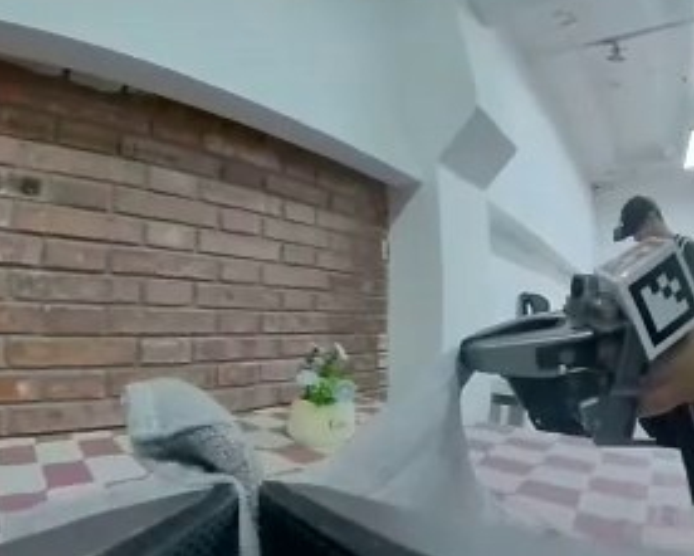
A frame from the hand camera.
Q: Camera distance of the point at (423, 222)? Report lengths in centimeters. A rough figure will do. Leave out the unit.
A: 125
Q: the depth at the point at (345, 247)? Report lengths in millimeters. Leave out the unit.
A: 1152
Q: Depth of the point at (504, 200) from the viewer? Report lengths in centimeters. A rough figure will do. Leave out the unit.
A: 186
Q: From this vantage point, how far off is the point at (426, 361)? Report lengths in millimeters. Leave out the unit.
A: 1212
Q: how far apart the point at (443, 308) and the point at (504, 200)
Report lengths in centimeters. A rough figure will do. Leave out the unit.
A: 94
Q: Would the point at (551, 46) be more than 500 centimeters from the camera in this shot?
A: No.
